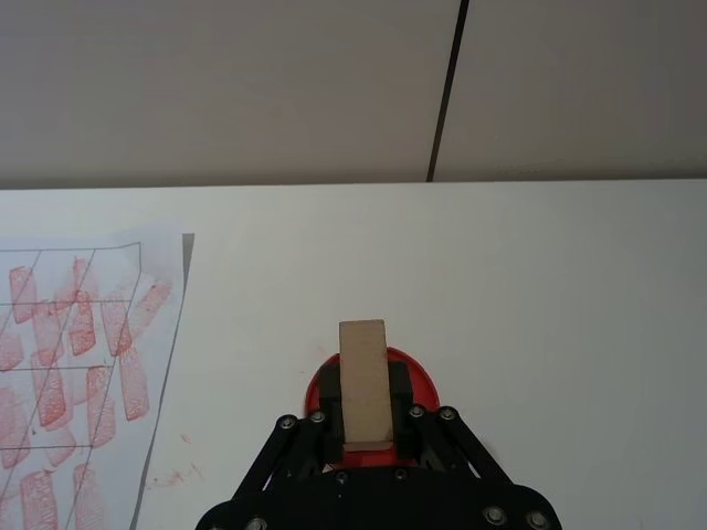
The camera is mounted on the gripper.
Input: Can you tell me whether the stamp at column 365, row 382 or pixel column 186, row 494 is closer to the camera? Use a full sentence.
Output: Between the stamp at column 365, row 382 and pixel column 186, row 494, the one closer to the camera is the stamp at column 365, row 382.
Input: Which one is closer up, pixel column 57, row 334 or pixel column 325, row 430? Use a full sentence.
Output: Of pixel column 325, row 430 and pixel column 57, row 334, the one nearer the lens is pixel column 325, row 430.
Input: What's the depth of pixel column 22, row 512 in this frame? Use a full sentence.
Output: Relative to the camera, pixel column 22, row 512 sits at a depth of 19.0 cm.
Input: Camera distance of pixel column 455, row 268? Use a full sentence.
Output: The camera depth at pixel column 455, row 268 is 26.0 cm.
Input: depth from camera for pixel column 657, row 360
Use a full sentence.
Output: The image puts pixel column 657, row 360 at a depth of 23.3 cm.
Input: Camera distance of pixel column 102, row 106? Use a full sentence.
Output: Pixel column 102, row 106 sits 24.7 cm from the camera.
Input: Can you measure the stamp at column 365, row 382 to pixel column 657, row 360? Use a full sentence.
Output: Pixel column 657, row 360 lies at a distance from the stamp at column 365, row 382 of about 17.7 cm.
